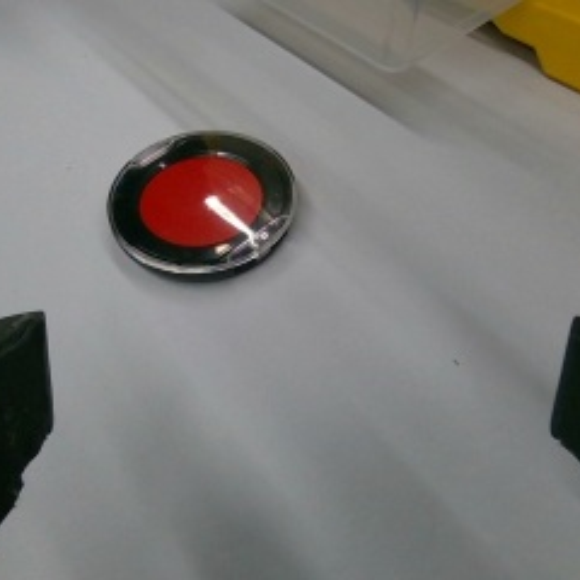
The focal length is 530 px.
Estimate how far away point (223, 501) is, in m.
0.13
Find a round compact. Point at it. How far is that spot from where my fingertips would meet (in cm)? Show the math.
Where the fingertips would meet: at (289, 320), depth ≈ 11.2 cm
Round compact: at (201, 204), depth ≈ 17.1 cm
Ahead = object depth - fingertip depth = 17.1 - 11.2 = 5.9 cm
Right of the fingertips ≈ -2.4 cm
Down from the fingertips ≈ -3.4 cm
Total distance = sqrt(ahead^2 + right^2 + down^2) = sqrt(5.9^2 + (-2.4)^2 + (-3.4)^2) = 7.2 cm
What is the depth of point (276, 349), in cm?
14.8
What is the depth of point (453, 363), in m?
0.14
